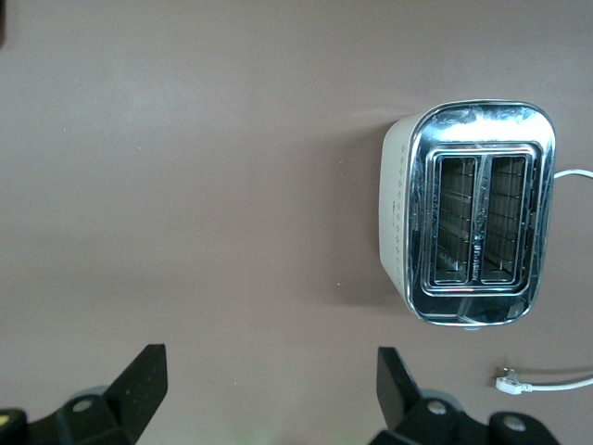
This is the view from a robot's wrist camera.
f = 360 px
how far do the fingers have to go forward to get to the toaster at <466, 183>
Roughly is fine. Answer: ~24 cm
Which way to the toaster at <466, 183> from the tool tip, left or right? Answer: right
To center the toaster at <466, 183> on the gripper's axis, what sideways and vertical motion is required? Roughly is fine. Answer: right: 20 cm, up: 8 cm
